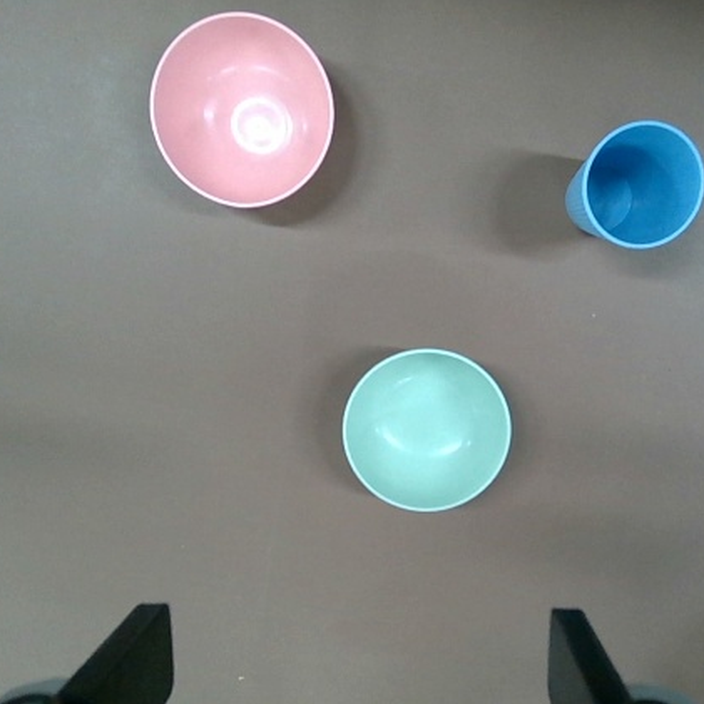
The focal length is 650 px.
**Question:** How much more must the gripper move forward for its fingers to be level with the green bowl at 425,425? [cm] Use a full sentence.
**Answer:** The forward distance from the fingertips along the tool axis to the green bowl at 425,425 is 41.0 cm.

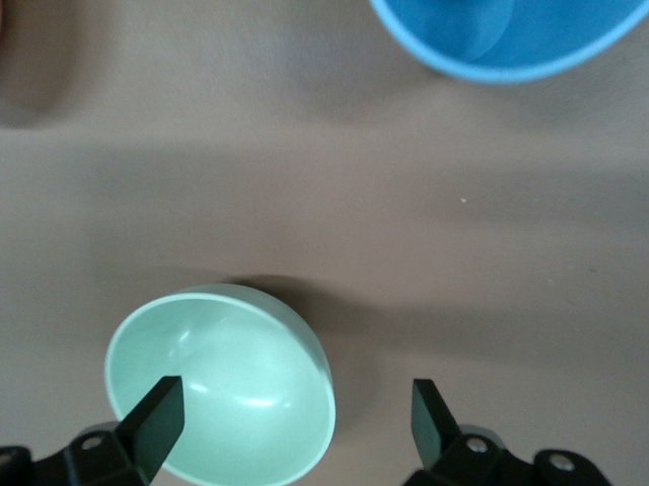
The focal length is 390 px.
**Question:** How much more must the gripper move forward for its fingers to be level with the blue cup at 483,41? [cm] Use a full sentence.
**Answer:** The forward distance from the fingertips along the tool axis to the blue cup at 483,41 is 4.8 cm.

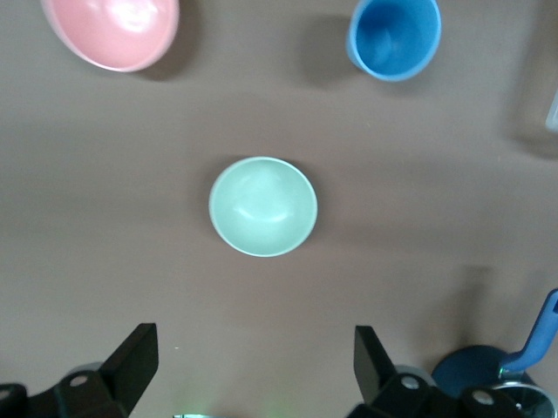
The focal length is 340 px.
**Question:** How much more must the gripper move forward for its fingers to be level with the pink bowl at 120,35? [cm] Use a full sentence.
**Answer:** The forward distance from the fingertips along the tool axis to the pink bowl at 120,35 is 26.3 cm.

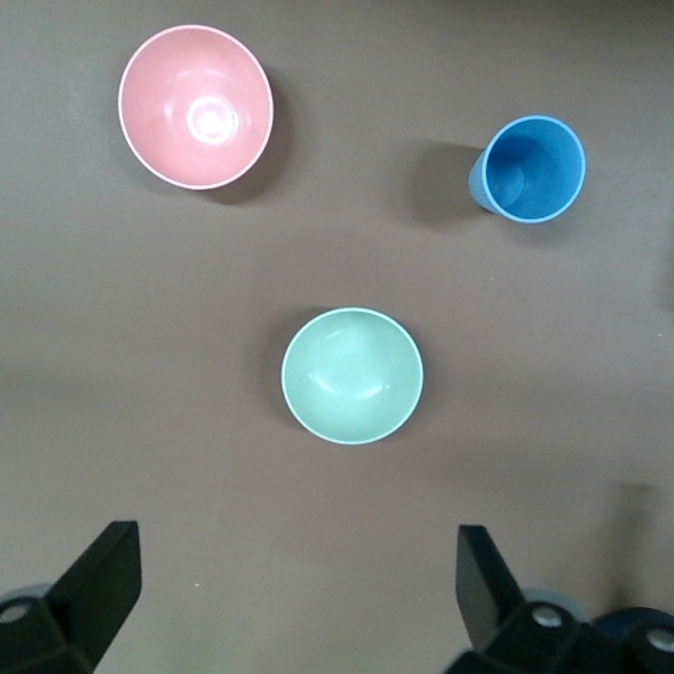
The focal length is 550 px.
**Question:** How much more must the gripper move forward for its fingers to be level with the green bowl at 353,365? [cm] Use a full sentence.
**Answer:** The forward distance from the fingertips along the tool axis to the green bowl at 353,365 is 40.9 cm.

